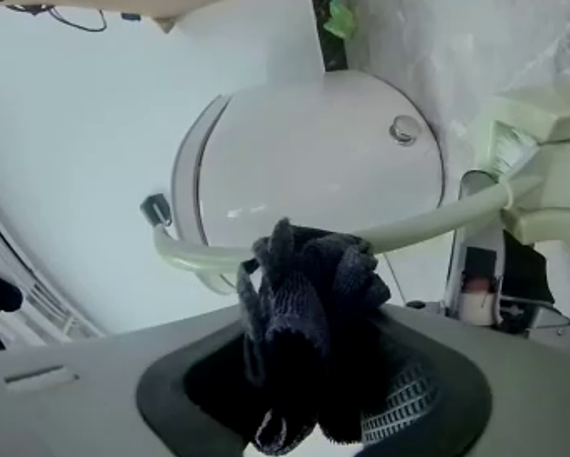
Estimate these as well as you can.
* **camera-to-cloth located at (x=304, y=307) distance (mm):** 85
* **the surface at (x=292, y=200) depth beyond the surface at (x=464, y=24) (mm):** 193
* **the surface at (x=362, y=302) distance from viewpoint (mm):** 92
* **the surface at (x=214, y=80) depth (mm):** 906
* **depth at the surface at (x=262, y=62) (mm):** 863
* **straight-line distance the surface at (x=292, y=200) to the cloth located at (x=304, y=307) (mm):** 316
* **measured depth of the surface at (x=405, y=89) (mm):** 445
* **depth at the surface at (x=122, y=276) (mm):** 1677
